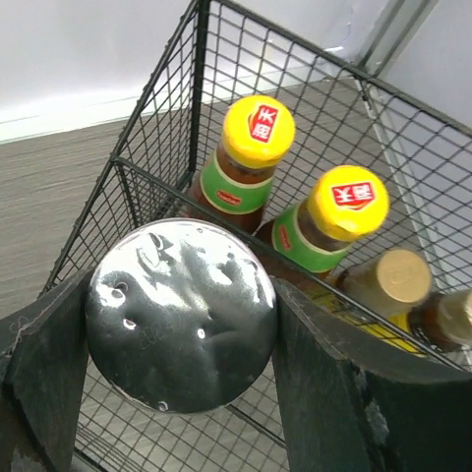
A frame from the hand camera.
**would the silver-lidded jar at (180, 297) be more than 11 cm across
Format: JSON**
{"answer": false}

